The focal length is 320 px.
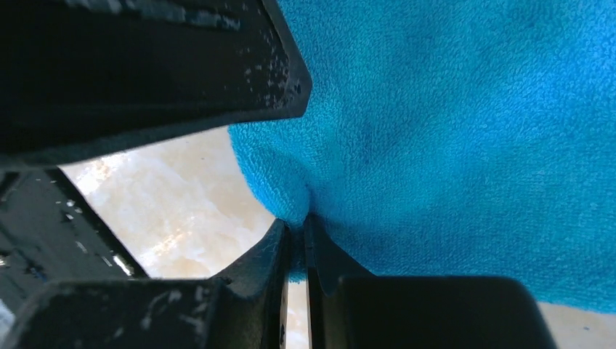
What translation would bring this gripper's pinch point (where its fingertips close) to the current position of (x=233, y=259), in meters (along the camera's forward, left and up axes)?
(0.023, 0.037, -0.025)

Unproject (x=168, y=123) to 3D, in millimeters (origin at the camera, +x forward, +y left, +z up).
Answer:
(63, 28, 11)

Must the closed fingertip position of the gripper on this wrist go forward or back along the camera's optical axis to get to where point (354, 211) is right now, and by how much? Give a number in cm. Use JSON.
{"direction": "back", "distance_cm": 2.0}

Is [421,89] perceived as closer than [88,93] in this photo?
No

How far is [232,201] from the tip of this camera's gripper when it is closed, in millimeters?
38

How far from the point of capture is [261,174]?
124 millimetres

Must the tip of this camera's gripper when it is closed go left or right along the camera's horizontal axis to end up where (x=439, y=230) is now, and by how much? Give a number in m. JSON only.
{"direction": "right", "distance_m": 0.055}

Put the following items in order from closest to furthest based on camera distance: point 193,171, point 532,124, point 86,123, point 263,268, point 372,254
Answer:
point 86,123 → point 263,268 → point 532,124 → point 372,254 → point 193,171

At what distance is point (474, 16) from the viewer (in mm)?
104

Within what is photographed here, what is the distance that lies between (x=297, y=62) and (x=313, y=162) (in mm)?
47

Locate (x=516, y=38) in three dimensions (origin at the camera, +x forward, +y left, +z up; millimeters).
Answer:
(101, -68, 45)

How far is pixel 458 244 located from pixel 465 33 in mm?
77

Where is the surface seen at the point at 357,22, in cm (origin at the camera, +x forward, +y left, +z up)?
(11.1, -1.7, 5.5)

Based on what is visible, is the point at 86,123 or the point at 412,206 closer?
the point at 86,123

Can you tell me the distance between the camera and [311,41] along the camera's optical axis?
11.5cm

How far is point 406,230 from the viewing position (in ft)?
0.413

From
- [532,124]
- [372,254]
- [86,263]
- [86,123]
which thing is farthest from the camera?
[86,263]

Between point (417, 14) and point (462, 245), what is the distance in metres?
0.086

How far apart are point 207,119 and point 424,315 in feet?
0.194

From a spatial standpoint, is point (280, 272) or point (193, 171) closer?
point (280, 272)

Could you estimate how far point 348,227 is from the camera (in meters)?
0.131

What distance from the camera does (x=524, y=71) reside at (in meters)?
0.103

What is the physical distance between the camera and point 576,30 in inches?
3.81

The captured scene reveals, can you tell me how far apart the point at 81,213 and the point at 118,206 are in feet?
0.098

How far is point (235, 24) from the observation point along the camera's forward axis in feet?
0.216

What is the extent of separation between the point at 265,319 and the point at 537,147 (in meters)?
0.107

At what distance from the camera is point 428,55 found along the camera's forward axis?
0.108 metres
